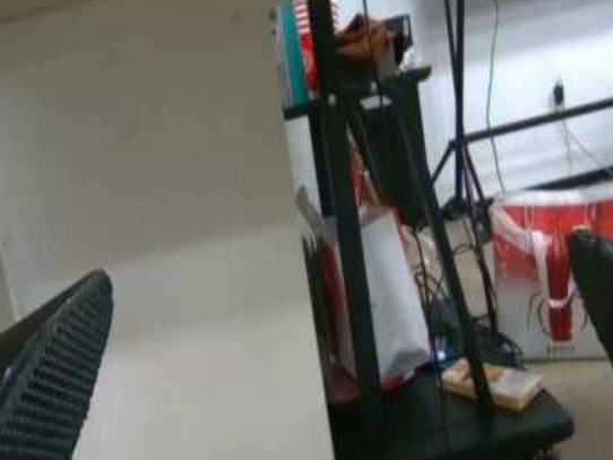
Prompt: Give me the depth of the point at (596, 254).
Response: Around 11.4 cm.

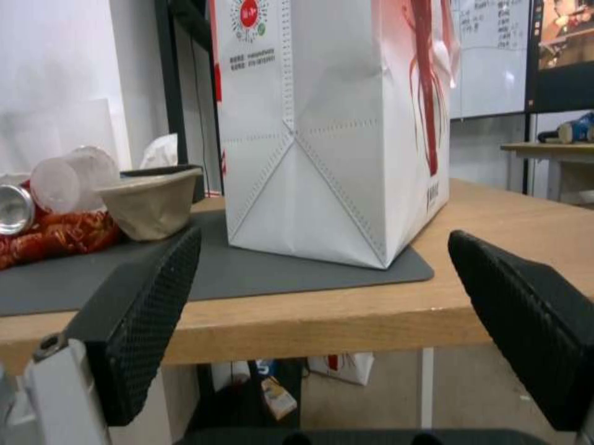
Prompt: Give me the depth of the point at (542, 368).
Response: Around 8.0 cm.

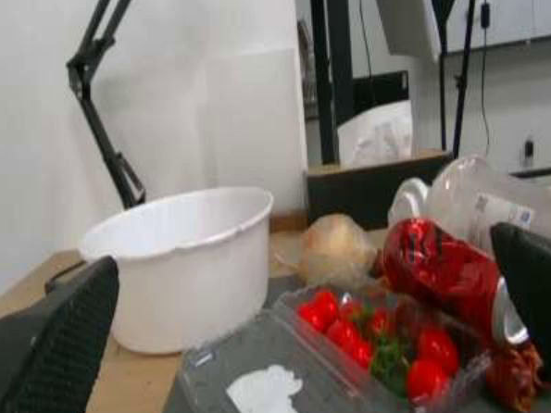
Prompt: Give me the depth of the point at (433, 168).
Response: Around 72.0 cm.

